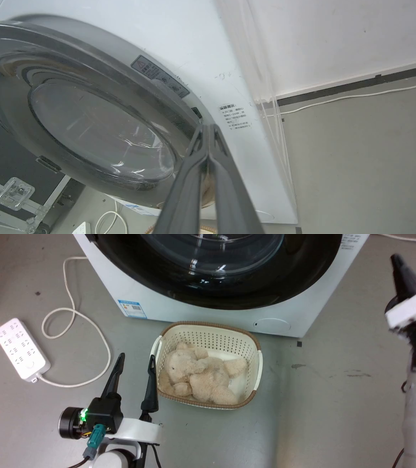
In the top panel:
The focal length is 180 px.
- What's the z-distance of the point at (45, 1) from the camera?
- 17.9 centimetres
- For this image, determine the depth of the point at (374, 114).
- 64.7 centimetres
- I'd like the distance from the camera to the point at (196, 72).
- 20.4 centimetres
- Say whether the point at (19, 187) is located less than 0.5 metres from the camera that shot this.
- no
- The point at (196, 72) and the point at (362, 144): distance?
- 68.4 centimetres
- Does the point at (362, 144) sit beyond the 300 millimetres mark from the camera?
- yes
